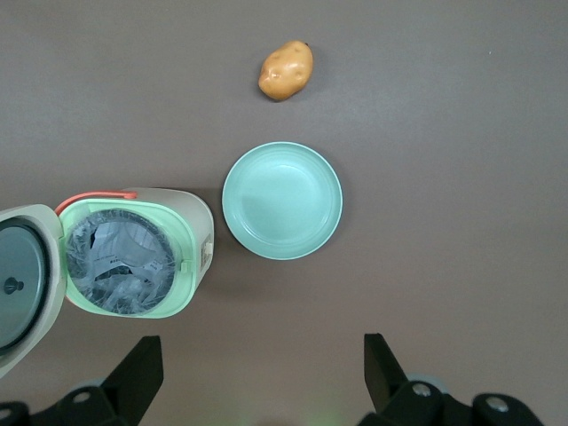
what's the in-plane offset to the potato near [287, 68] from the tool tip's line
Roughly is fine. Spell it out.
one centimetre right; twenty-two centimetres up
What's the depth to the potato near [287, 68]? Roughly is fine. Spell it out.
fifty centimetres
Please find the distance between the plate near [282, 199] and the gripper's fingertips. Roughly is fine. Spell it out.
forty-four centimetres
